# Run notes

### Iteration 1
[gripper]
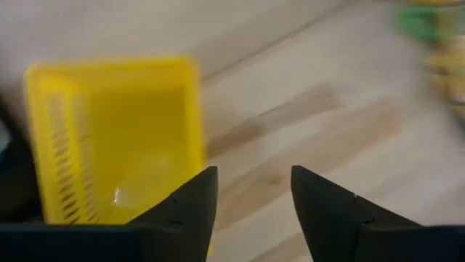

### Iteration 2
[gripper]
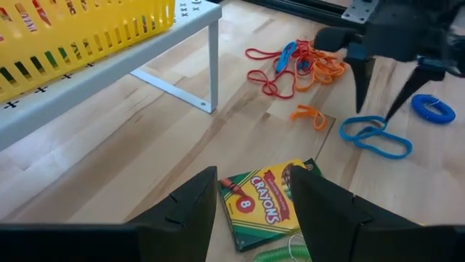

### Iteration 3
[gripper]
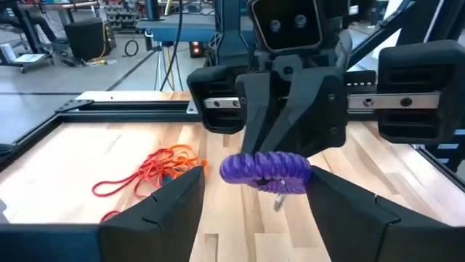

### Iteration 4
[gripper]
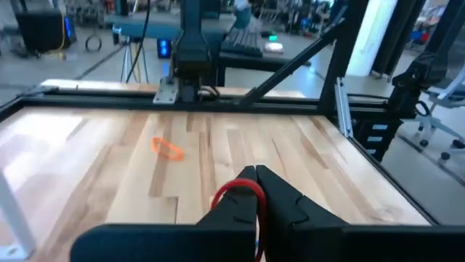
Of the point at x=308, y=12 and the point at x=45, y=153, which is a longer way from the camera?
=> the point at x=308, y=12
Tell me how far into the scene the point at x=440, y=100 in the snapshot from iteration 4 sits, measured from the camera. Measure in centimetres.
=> 213.6 centimetres
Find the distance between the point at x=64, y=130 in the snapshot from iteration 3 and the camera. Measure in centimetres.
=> 49.3 centimetres
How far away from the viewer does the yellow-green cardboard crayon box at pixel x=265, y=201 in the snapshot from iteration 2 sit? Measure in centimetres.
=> 22.7 centimetres
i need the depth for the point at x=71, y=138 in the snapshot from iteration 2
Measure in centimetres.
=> 28.5 centimetres
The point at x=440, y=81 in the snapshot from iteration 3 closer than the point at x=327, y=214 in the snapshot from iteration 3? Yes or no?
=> no
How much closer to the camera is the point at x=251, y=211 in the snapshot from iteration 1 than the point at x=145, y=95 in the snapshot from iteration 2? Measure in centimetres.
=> 10.2 centimetres
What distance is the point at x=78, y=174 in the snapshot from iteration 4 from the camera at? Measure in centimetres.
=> 35.7 centimetres
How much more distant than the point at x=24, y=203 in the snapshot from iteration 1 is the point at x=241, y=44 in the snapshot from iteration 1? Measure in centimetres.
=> 5.1 centimetres
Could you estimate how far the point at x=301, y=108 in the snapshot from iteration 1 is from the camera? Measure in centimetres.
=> 23.1 centimetres
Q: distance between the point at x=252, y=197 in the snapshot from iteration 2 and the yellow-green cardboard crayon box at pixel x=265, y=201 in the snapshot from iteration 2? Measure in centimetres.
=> 1.3 centimetres
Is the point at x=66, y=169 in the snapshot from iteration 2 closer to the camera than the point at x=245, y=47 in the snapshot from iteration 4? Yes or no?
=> yes
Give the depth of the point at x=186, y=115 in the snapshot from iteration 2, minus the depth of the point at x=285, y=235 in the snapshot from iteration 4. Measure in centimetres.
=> 25.6 centimetres
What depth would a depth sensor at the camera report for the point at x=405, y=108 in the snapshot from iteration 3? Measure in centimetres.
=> 15.1 centimetres
